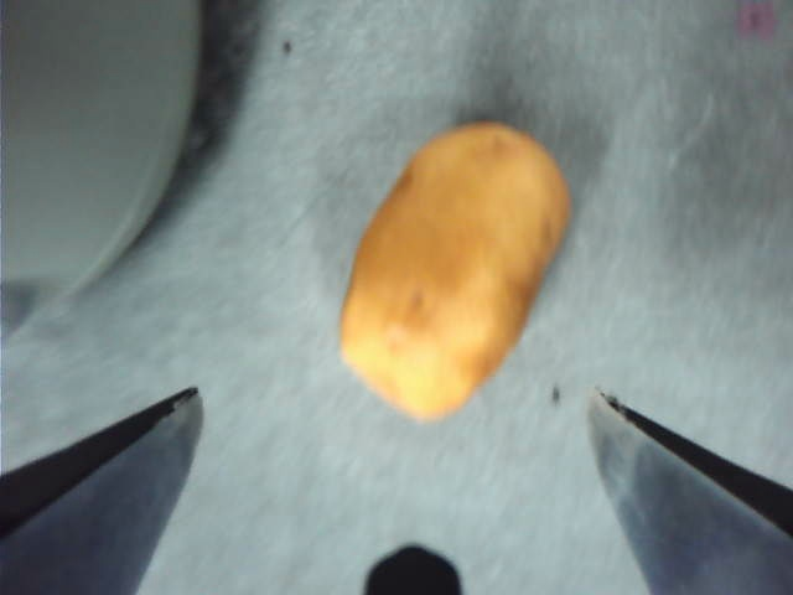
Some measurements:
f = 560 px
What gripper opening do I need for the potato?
6 centimeters
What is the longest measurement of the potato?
9 centimeters
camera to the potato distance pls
16 centimeters
